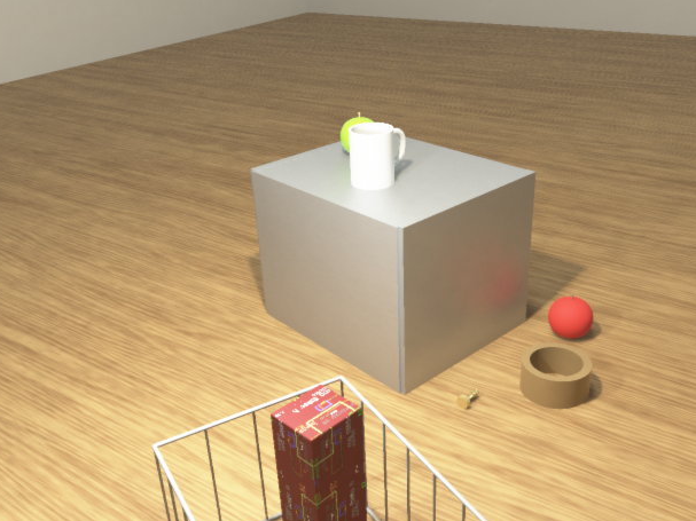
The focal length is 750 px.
Query: What's the distance to the mug seen at (x=374, y=155) from the camera position? Give it in cm.
Result: 110 cm
Query: Determine whether the spot at pixel (x=45, y=206) or the spot at pixel (x=407, y=389) is closer to the camera.
Result: the spot at pixel (x=407, y=389)
Query: Is the spot at pixel (x=334, y=316) more than 51 cm from where the picture was taken?
Result: yes
Query: Could you tell me how far apart the mug seen at (x=374, y=155) and the spot at pixel (x=407, y=389) really are? Give it in cm.
Result: 35 cm
Query: Where along the depth axis is the spot at pixel (x=298, y=238), counting from the camera? Give it in cm.
Result: 118 cm
Query: Where along the depth axis is the spot at pixel (x=23, y=361), counting from the camera? Give it in cm.
Result: 124 cm
Query: Estimate depth: the spot at pixel (x=138, y=508). Give it in cm.
Result: 93 cm
Query: Distance of the spot at pixel (x=240, y=439) from the lens? Give it in cm.
Result: 104 cm
